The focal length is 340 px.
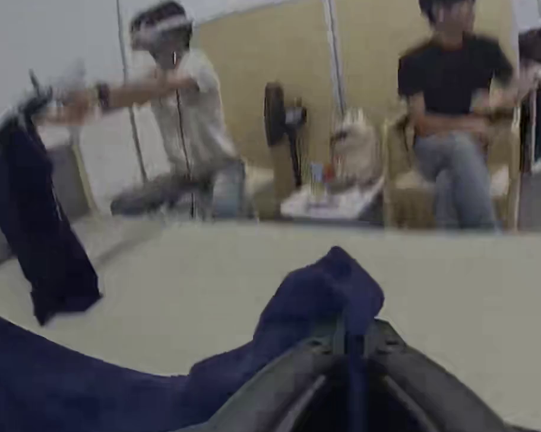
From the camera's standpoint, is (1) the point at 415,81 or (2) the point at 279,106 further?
(2) the point at 279,106

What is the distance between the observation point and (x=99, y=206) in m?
1.725

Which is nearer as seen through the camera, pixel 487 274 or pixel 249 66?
pixel 487 274

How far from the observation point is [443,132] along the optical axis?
1114mm

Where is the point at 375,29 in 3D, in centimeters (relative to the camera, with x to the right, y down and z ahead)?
(52.9, -100.9, 157.5)

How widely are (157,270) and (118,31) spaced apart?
1525 mm

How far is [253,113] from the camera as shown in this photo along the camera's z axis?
6.798 ft

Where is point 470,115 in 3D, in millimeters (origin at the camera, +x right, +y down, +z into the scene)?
(801, -407, 1157)

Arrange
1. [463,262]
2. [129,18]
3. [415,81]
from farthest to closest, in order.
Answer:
[129,18] > [415,81] > [463,262]

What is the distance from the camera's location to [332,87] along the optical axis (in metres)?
1.824

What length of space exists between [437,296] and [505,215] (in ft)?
2.362

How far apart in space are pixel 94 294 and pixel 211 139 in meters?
0.854

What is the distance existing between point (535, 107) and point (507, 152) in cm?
190.1

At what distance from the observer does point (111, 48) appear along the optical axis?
1679 millimetres

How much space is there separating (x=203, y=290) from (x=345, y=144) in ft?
4.002

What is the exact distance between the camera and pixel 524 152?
238.0 cm

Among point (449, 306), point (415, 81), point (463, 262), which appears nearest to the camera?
point (449, 306)

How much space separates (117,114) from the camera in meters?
1.789

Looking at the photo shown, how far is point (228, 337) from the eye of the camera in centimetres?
63.2

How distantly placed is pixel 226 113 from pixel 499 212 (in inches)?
67.48

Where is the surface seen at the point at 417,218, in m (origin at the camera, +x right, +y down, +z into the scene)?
(0.600, 0.018, 1.294)

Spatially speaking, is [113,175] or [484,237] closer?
[484,237]

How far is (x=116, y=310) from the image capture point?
784 mm
